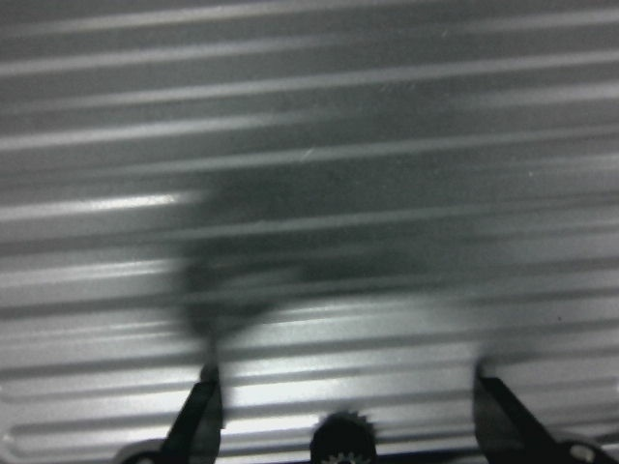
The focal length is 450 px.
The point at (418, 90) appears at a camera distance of 12.9 cm.
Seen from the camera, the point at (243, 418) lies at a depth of 15.0 cm.
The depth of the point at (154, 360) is 14.5 cm.
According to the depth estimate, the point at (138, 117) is 13.0 cm from the camera.
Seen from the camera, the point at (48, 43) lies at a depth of 12.5 cm.
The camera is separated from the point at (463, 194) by 13.5 cm.
